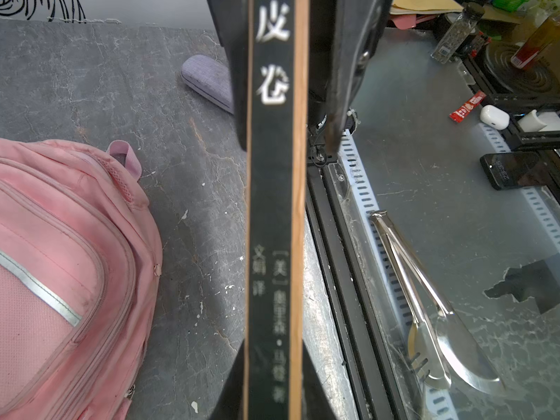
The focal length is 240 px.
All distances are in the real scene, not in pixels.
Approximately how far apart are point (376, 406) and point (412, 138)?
449 millimetres

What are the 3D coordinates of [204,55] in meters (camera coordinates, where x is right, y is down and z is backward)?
(-0.141, -0.271, -0.439)

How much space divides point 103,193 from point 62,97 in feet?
0.843

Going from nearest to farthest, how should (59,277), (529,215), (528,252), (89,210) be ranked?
(59,277) < (89,210) < (528,252) < (529,215)

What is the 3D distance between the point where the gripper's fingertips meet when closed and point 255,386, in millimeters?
43

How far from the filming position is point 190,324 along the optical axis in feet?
0.946

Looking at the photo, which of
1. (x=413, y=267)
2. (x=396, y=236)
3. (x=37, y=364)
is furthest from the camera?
(x=396, y=236)

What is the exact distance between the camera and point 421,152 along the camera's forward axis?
48.7 cm

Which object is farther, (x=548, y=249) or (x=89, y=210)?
(x=548, y=249)

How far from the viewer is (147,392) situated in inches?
10.02

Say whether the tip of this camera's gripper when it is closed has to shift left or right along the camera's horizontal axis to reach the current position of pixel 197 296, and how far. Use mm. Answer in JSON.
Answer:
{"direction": "left", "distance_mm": 105}

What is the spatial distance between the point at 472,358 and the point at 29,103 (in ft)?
2.270

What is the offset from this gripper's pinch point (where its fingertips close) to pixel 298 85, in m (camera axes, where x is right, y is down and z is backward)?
(0.007, -0.078, 0.042)

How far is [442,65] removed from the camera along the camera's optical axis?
62.8 centimetres

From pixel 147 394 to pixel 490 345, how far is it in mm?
473

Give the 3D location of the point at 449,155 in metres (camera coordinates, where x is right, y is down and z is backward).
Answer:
(0.352, -0.105, -0.499)

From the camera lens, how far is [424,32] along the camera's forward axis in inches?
26.70

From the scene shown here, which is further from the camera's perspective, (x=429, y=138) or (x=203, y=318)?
(x=429, y=138)

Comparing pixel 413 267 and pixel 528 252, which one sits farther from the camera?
pixel 528 252

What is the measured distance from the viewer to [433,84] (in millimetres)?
588

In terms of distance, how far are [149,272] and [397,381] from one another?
0.335m

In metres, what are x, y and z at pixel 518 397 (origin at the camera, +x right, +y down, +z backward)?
(0.332, 0.244, -0.331)

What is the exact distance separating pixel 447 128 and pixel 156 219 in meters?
0.610

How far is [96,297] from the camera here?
8.65 inches

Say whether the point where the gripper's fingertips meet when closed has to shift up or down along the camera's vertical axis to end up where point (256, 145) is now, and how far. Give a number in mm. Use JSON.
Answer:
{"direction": "up", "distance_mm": 66}

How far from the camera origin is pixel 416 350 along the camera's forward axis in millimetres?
325

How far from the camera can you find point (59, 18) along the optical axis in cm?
49.0
